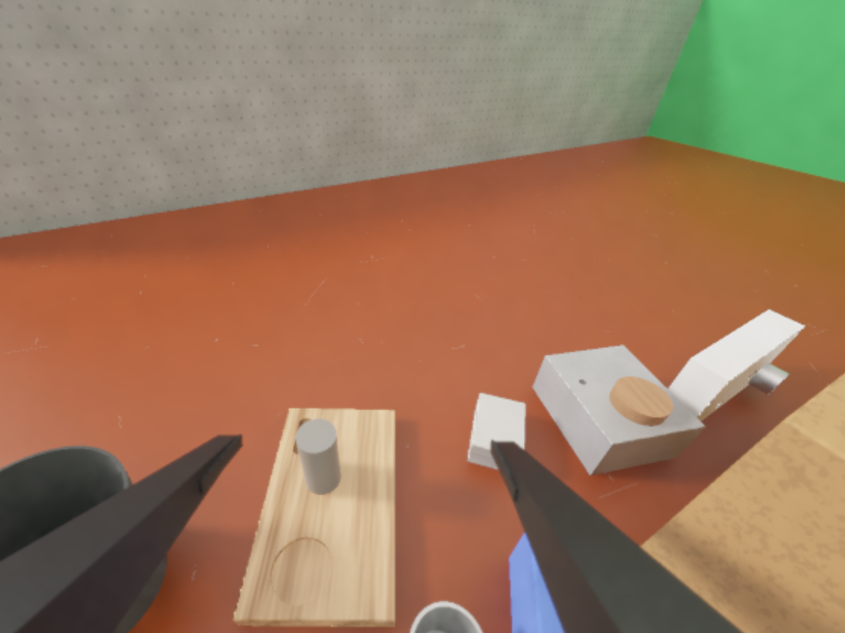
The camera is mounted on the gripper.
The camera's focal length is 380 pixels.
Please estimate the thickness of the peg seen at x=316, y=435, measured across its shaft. 0.021 m
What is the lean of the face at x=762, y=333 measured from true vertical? 90 deg
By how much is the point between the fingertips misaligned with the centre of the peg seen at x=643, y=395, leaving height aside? 0.189 m
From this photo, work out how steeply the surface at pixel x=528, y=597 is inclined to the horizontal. 89 deg
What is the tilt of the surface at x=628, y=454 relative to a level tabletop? 90 deg
